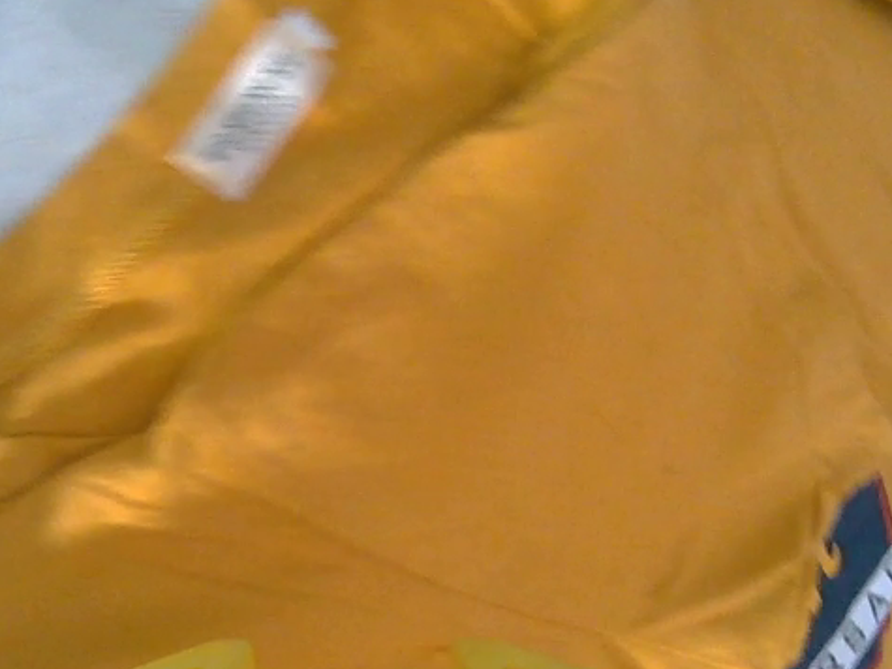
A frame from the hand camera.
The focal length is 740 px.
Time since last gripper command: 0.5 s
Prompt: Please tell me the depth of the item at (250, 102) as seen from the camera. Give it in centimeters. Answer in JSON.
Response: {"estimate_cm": 17.1}

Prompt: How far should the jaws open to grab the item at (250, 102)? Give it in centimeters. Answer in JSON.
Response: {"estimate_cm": 1.9}

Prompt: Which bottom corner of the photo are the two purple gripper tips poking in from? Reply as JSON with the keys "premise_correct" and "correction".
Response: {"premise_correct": false, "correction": "The two gripper tips are yellow-green, not purple, and they poke in along the bottom edge rather than from a corner."}

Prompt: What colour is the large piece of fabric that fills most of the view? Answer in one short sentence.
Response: The fabric is a golden orange-yellow.

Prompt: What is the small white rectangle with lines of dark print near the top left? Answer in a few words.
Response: A printed fabric tag

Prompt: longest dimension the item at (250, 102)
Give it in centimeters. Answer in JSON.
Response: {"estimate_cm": 4.8}

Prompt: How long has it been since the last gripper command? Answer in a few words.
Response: 0.5 seconds

